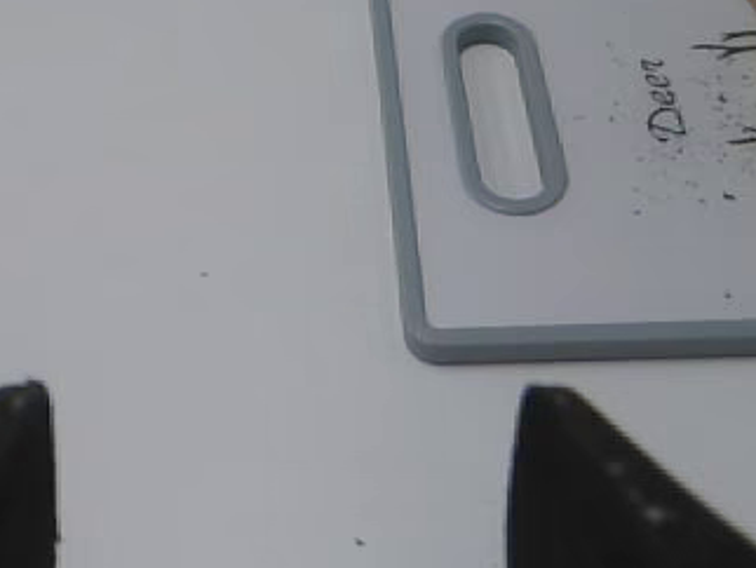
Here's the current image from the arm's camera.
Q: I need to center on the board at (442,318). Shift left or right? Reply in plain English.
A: Right, I think.
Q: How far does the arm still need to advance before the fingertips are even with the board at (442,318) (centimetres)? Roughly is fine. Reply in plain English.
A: Around 26cm to go.
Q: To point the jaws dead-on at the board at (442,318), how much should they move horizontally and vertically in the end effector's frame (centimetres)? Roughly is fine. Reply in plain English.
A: Go 6cm right and 12cm down.
